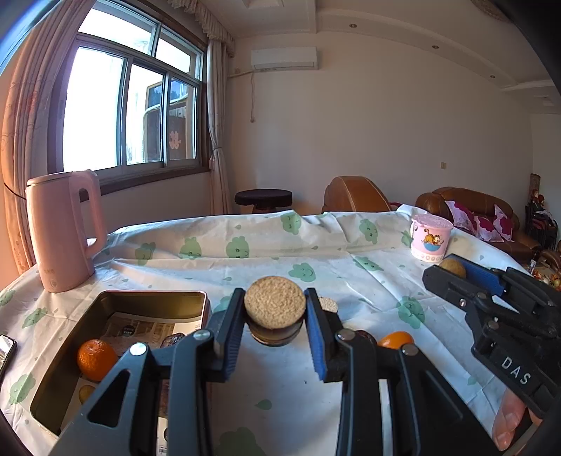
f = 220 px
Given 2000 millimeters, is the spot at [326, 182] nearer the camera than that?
No.
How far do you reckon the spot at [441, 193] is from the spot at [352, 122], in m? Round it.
Somewhere around 1.40 meters.
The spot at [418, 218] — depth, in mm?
Around 395 millimeters.
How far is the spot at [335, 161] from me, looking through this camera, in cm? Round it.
231 centimeters or so.
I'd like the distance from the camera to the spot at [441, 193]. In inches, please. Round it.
Looks like 79 inches.
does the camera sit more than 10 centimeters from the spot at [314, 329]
No.
